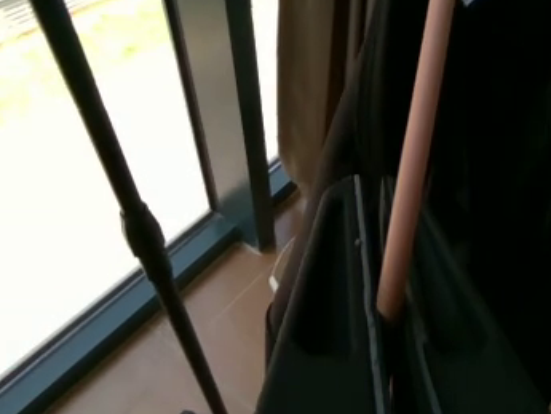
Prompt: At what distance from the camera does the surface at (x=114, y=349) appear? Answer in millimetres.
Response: about 1311 mm

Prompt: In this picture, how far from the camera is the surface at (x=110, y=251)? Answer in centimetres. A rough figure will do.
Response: about 137 cm

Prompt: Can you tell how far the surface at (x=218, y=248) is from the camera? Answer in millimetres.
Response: about 1485 mm

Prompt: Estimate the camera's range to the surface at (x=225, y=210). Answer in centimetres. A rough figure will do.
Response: about 149 cm

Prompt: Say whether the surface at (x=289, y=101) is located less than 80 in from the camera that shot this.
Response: yes

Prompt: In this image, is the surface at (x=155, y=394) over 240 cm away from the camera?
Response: no

